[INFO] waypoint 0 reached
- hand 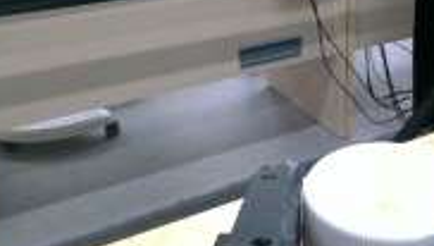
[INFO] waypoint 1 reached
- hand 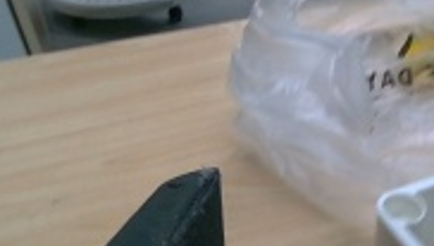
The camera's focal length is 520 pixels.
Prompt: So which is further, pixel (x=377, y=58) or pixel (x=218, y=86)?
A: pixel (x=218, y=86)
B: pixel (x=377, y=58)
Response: A

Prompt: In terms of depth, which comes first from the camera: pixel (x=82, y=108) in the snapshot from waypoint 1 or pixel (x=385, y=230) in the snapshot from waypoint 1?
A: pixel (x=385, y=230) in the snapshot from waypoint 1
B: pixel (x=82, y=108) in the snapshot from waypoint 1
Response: A

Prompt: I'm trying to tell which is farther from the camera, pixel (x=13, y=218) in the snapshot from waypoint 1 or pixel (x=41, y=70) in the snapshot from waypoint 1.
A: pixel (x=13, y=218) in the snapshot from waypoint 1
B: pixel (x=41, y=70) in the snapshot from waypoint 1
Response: B

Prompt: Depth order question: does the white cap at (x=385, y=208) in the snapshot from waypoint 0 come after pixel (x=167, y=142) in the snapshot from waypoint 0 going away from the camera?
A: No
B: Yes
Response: A

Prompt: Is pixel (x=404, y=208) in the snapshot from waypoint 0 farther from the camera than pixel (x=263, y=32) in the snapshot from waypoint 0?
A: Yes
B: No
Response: B

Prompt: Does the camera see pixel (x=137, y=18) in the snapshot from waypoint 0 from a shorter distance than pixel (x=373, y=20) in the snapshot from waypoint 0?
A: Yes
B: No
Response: A

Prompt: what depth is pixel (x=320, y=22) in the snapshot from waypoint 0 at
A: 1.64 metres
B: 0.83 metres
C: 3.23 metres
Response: A

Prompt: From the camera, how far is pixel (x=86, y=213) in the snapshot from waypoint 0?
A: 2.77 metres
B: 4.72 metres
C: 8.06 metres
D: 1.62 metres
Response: D

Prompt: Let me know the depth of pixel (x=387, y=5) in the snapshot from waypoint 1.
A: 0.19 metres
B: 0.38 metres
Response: B

